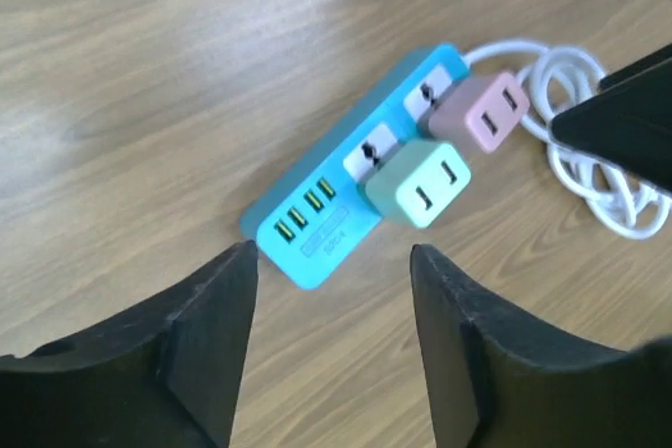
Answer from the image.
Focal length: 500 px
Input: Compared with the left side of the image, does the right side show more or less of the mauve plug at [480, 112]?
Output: more
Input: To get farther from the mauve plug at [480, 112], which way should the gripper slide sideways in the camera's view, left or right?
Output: left
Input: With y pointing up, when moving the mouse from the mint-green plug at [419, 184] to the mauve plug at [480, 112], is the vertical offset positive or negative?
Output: positive
